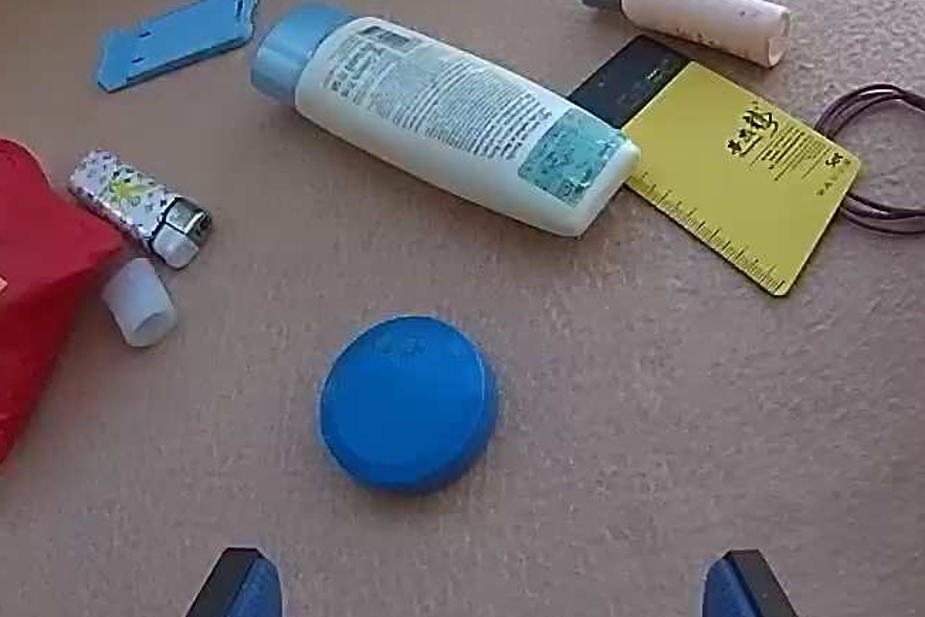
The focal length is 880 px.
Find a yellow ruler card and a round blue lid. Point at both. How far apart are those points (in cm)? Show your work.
Yellow ruler card: pixel (732, 166), depth ≈ 24.8 cm
Round blue lid: pixel (409, 403), depth ≈ 23.6 cm
Gap in the image plane ≈ 11.6 cm
Depth gap = 24.8 - 23.6 = 1.2 cm
Distance = √(gap in the image plane² + depth gap²) = √(11.6² + 1.2²) = 11.7 cm
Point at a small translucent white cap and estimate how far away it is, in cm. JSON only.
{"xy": [141, 307], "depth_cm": 28.4}
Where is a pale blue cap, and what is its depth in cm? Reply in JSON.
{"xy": [307, 24], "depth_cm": 29.3}
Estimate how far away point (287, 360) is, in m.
0.270
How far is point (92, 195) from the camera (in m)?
0.318
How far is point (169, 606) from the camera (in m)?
0.247
